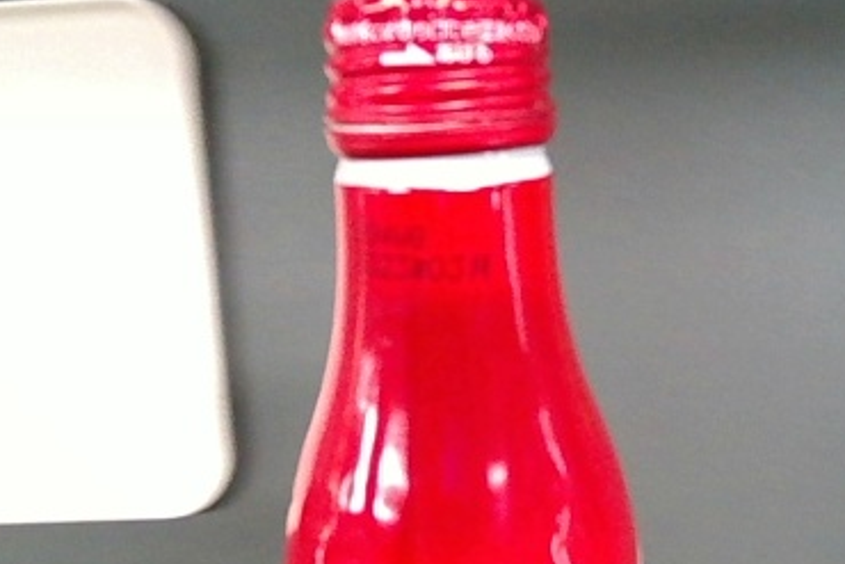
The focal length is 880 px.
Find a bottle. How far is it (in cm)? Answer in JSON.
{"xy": [462, 558], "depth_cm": 10.4}
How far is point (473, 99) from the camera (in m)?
0.099
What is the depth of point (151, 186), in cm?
45.1
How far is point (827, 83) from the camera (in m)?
0.435
